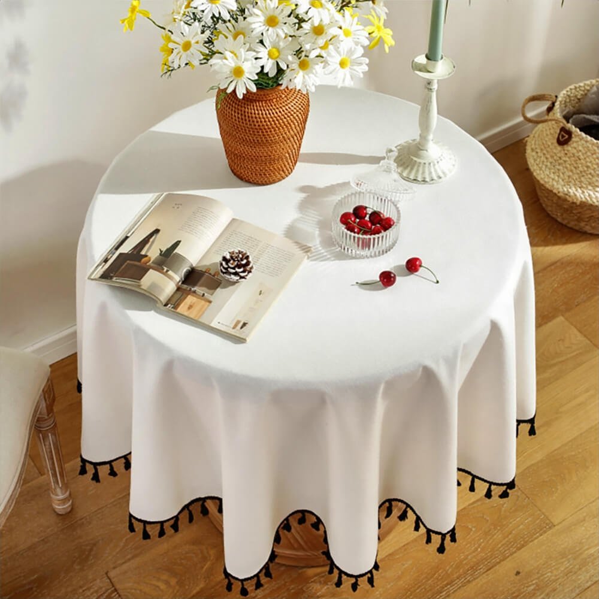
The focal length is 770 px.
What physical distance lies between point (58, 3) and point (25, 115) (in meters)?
0.24

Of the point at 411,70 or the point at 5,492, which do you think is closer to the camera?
the point at 5,492

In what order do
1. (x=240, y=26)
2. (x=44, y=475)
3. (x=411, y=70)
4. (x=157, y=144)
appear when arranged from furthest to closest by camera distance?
1. (x=411, y=70)
2. (x=44, y=475)
3. (x=157, y=144)
4. (x=240, y=26)

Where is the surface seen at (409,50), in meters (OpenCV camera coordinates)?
(0.31, -0.69, 2.14)

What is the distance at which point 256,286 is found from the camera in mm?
1237

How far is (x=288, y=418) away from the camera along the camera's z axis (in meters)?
1.15

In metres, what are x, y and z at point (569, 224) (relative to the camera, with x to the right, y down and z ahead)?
(0.82, -0.23, 2.33)

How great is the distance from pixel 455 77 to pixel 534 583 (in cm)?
145

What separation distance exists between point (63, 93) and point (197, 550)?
1.02 metres

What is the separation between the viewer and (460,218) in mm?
1356

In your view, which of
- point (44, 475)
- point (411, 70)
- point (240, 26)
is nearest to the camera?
point (240, 26)

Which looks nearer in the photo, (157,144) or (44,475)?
(157,144)

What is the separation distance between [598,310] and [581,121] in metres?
0.59

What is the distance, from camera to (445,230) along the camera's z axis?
1.34 metres

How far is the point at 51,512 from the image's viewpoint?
172cm

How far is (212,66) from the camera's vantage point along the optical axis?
1.17 metres

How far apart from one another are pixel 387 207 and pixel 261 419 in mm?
456

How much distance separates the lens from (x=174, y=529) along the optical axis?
4.79 ft

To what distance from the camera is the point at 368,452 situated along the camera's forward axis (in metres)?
1.17

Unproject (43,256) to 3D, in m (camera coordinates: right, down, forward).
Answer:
(-0.61, -0.10, 1.85)

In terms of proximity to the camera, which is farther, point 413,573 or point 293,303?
point 413,573

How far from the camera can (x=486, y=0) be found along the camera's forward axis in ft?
7.20

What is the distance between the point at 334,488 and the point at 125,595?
63 centimetres
